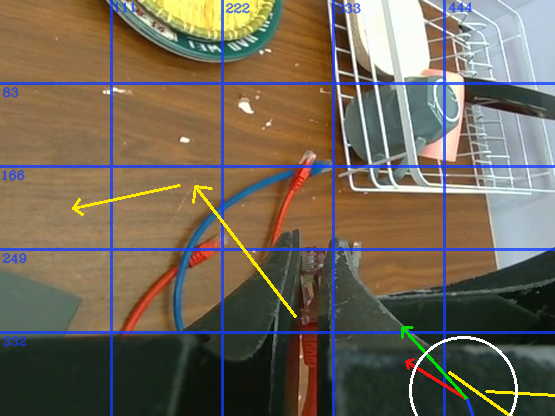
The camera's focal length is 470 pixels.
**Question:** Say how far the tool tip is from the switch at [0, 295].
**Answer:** Close to 244 mm.

